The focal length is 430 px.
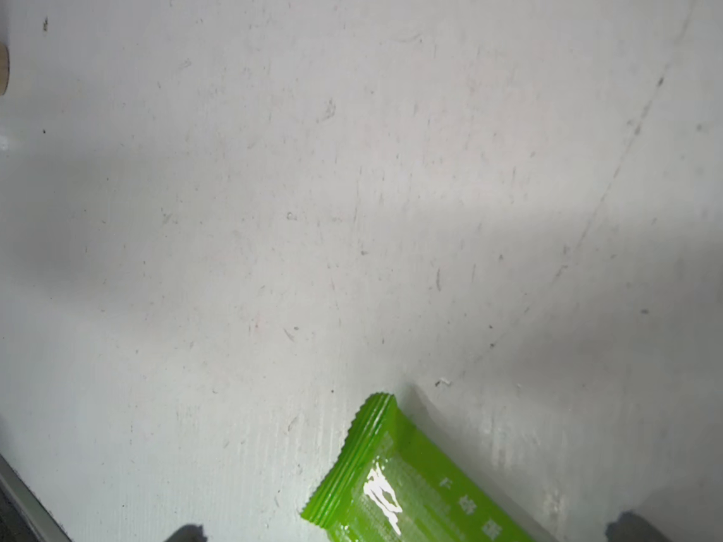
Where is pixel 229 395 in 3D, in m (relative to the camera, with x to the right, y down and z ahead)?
(-0.054, 0.048, 0.173)

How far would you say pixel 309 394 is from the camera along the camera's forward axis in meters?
0.147

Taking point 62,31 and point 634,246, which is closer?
point 634,246

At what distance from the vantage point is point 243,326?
0.169 m

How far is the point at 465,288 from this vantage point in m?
0.114

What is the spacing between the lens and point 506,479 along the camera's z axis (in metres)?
0.105

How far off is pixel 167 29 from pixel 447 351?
7.60 inches

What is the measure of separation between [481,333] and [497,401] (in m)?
0.017

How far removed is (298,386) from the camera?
0.150m

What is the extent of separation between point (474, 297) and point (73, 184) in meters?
0.267

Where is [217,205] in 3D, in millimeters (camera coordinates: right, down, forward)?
(-60, -25, 181)

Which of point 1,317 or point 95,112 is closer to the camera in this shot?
point 95,112

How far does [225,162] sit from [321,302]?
7.4 centimetres

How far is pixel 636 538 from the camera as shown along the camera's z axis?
3.05 inches

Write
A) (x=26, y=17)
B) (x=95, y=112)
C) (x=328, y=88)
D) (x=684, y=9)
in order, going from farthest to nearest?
1. (x=26, y=17)
2. (x=95, y=112)
3. (x=328, y=88)
4. (x=684, y=9)

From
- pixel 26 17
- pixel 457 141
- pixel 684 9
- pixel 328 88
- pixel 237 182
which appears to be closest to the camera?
pixel 684 9

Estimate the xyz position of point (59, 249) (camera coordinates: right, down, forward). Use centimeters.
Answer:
(-19.7, -1.2, 28.3)

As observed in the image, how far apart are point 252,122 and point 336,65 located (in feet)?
0.141

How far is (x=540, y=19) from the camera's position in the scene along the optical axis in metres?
0.105

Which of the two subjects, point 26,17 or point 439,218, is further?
point 26,17

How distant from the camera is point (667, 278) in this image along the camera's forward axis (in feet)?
0.288

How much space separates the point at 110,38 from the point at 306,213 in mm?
179

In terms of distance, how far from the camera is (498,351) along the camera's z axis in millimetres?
108
